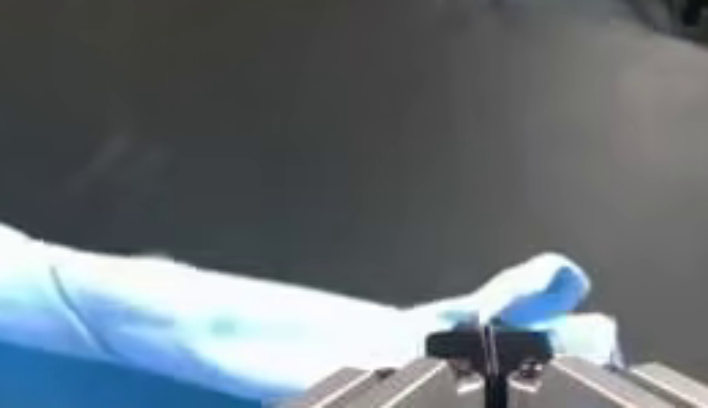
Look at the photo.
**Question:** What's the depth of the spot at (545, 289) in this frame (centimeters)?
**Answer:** It's 25.5 centimeters away.

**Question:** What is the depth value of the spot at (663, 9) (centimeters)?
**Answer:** About 229.3 centimeters from the camera.

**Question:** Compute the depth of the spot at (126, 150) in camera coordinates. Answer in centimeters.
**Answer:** Looks like 39.9 centimeters.

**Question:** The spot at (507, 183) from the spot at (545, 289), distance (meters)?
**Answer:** Straight line: 0.158 meters.

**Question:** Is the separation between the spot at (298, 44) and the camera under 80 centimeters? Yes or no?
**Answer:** Yes

